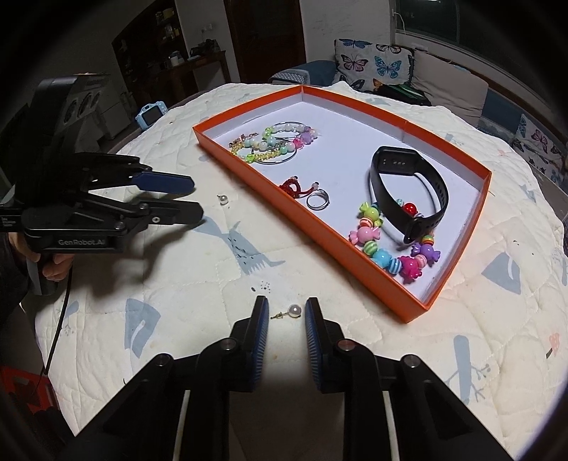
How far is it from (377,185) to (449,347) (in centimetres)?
12.2

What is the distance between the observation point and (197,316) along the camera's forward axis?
12.5 cm

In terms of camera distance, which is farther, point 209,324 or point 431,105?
point 431,105

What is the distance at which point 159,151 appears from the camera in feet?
0.898

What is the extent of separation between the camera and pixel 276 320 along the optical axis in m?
0.121

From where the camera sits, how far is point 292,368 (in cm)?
10.3

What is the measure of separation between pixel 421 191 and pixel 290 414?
199 millimetres

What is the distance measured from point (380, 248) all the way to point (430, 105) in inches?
61.91

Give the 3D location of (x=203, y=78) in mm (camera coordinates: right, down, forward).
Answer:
(-1082, -2197, 2103)

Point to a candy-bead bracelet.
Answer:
[387,248]

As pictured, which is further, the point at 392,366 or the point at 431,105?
the point at 431,105

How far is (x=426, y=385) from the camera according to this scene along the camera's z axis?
2.04 inches

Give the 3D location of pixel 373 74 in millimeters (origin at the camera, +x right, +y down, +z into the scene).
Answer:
(645, -1253, 1136)

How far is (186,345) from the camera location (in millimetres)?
114

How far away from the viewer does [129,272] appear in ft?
0.494

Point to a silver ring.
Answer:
(318, 200)

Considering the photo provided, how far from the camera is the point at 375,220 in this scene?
0.148 m

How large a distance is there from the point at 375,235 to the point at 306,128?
173mm

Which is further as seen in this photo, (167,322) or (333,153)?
(333,153)

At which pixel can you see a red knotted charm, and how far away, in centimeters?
(293,188), 18.2 centimeters
